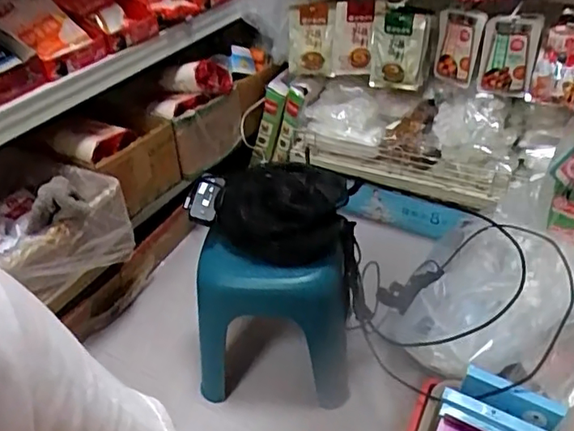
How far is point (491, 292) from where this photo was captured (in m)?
0.899

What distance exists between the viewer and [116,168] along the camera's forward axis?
4.034 ft

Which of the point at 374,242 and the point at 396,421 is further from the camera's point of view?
the point at 374,242

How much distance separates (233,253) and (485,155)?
61.9 cm

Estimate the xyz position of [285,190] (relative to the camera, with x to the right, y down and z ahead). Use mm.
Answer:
(-3, -43, 981)

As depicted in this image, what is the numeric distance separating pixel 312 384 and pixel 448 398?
11.98 inches

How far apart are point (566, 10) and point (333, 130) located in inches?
22.30

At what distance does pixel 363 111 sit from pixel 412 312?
1.985 ft

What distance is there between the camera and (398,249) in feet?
5.071

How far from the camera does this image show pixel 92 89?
122.6cm

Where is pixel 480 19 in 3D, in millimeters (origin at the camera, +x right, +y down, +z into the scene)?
(386, -392, 1122)

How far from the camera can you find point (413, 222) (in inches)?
58.66

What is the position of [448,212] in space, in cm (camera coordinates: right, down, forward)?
(39.8, -0.7, 138.6)

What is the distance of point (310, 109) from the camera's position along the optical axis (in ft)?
4.589

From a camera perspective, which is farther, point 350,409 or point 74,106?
point 74,106

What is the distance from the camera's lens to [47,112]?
1.235 m

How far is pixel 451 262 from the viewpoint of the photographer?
110.6cm

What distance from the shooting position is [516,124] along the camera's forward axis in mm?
1267

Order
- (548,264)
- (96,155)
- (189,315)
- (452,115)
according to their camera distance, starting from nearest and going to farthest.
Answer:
(548,264) → (96,155) → (452,115) → (189,315)

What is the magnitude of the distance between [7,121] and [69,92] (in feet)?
0.506

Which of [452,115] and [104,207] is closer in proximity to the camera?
[104,207]

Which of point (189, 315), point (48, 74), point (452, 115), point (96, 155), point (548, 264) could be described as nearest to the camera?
point (548, 264)

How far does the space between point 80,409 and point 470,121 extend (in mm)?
1141
